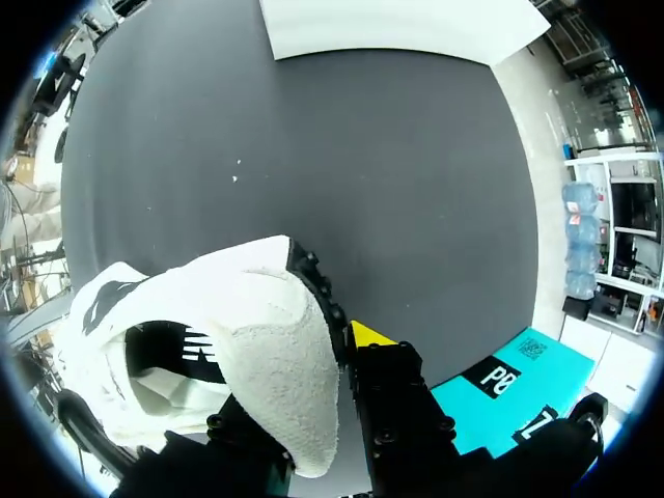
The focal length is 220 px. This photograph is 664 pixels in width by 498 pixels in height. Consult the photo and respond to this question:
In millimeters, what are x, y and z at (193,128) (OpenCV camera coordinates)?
(-133, -111, 155)

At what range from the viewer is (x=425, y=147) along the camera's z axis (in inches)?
7.19

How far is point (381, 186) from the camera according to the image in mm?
182

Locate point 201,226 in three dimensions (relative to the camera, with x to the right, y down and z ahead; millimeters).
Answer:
(-116, -16, 168)

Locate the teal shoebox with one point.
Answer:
[499, 394]

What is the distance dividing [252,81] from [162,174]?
0.125 meters

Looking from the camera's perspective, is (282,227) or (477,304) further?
(477,304)

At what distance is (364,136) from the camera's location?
0.575 feet

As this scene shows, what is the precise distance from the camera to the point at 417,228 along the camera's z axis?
0.190 m

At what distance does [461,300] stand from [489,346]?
0.110 metres

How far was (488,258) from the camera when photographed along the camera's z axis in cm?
20.5

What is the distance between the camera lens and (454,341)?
212 mm

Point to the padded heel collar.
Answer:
(279, 384)

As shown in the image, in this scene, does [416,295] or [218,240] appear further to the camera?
[416,295]

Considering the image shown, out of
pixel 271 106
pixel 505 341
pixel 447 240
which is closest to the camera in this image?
pixel 271 106

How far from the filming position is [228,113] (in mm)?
158

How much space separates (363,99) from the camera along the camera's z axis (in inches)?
6.72

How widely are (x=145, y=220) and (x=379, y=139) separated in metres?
0.239

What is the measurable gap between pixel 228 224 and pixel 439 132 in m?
0.218
